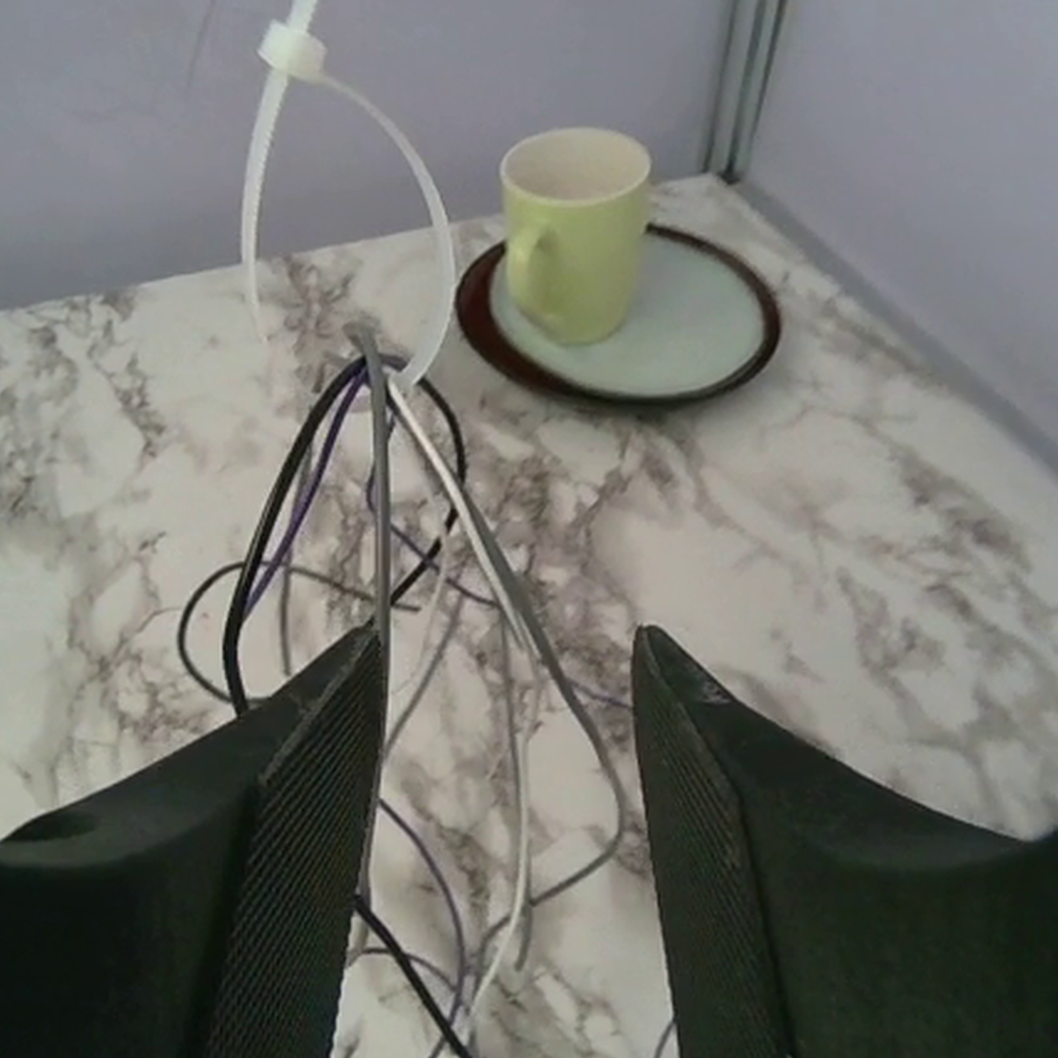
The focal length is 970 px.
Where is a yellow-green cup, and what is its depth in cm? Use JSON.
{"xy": [594, 223], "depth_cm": 52.0}
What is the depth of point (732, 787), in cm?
8.6
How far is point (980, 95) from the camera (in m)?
0.594
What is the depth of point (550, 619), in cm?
47.5
